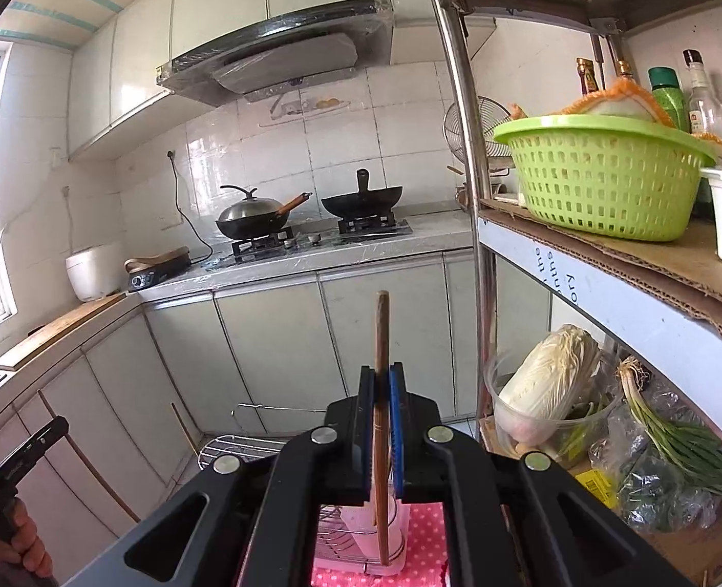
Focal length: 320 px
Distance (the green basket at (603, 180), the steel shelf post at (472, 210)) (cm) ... 31.0
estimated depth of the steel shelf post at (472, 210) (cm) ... 45.3
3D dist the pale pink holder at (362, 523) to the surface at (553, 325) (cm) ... 99.1
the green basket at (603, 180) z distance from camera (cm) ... 14.9
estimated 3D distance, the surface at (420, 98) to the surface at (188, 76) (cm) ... 103.5
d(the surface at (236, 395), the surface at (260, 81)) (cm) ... 137.9
